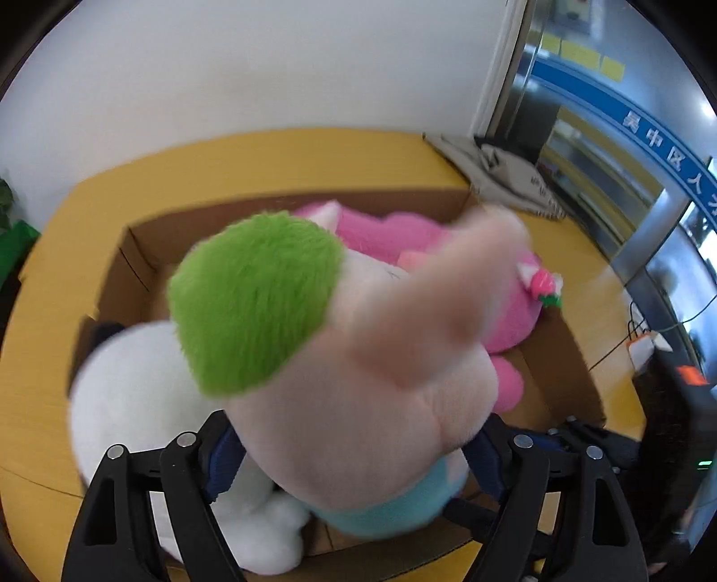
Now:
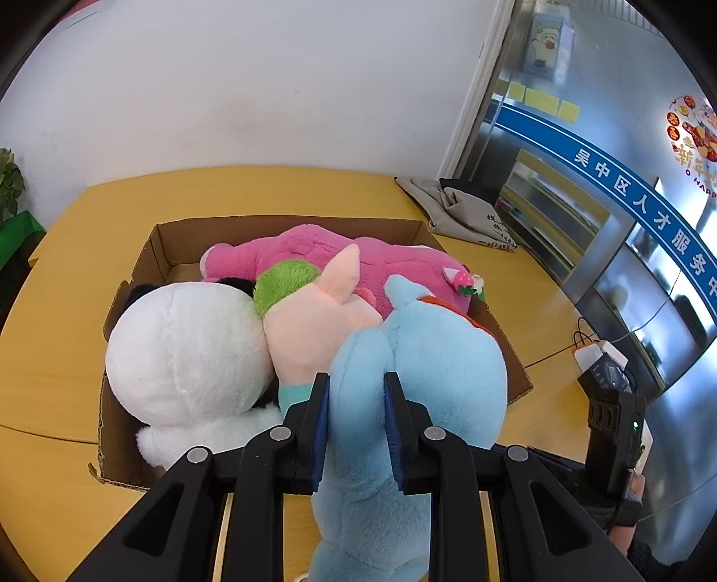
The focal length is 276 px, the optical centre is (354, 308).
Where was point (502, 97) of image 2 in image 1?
[535, 49]
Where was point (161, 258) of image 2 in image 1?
[140, 264]
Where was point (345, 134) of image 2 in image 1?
[362, 89]
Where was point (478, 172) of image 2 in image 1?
[514, 128]
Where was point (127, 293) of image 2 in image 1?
[92, 333]
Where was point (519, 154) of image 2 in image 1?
[560, 112]
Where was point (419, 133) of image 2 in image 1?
[447, 86]
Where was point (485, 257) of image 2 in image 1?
[535, 229]
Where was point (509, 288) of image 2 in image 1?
[563, 269]
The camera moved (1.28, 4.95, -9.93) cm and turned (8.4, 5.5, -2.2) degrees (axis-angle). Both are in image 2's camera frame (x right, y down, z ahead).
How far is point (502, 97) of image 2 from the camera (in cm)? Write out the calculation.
In image 1: (535, 49)
Lens distortion: too large to triangulate
Depth by eye ≈ 70.7 cm
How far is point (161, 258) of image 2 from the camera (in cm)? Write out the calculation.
In image 1: (140, 264)
Lens distortion: too large to triangulate
Depth by eye ≈ 33.0 cm
